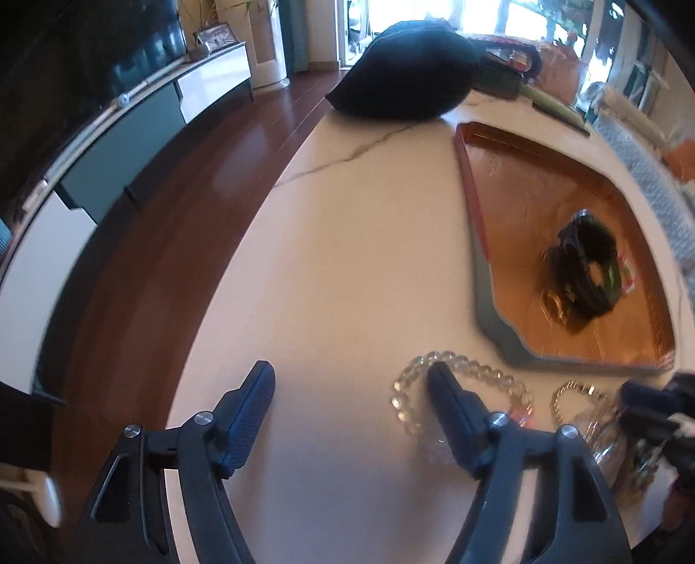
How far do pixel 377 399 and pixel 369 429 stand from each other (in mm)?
14

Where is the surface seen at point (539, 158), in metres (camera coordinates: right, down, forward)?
(0.208, -0.148, 0.208)

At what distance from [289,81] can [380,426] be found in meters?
1.956

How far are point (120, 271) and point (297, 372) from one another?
942mm

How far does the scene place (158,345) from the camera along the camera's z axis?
21.95 inches

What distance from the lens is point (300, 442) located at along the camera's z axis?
10.1cm

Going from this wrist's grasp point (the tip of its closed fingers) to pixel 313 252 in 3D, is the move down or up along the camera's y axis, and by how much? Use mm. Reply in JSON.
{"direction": "up", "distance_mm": 58}

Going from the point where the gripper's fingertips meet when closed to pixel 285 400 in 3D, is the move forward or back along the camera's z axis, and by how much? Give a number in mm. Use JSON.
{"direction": "back", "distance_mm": 20}

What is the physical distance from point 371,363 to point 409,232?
0.081m

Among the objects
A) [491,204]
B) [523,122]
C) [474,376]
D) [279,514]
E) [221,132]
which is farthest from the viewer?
[221,132]

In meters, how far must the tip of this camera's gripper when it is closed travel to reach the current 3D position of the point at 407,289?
0.048

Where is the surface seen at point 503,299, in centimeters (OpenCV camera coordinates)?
(8.6, 0.3, 13.0)

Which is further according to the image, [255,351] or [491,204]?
[491,204]

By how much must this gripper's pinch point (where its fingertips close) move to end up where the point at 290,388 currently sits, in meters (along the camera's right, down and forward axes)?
(-0.026, 0.008, -0.017)

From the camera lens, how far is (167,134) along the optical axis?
0.725 meters

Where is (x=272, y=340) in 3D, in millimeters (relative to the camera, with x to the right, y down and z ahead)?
(-37, 23, 124)

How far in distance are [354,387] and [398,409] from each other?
22 millimetres

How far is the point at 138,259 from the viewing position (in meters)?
0.687

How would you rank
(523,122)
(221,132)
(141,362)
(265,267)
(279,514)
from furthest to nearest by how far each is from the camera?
(221,132), (141,362), (523,122), (265,267), (279,514)

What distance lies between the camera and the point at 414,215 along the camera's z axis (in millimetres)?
160

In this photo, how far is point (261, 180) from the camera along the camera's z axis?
0.834 metres

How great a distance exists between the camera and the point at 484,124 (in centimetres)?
21.3

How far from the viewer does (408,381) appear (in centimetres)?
11.4

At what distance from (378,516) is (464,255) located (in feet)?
0.472

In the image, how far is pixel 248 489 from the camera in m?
0.090

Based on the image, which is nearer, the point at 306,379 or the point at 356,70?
the point at 306,379

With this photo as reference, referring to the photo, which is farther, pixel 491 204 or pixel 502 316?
pixel 491 204
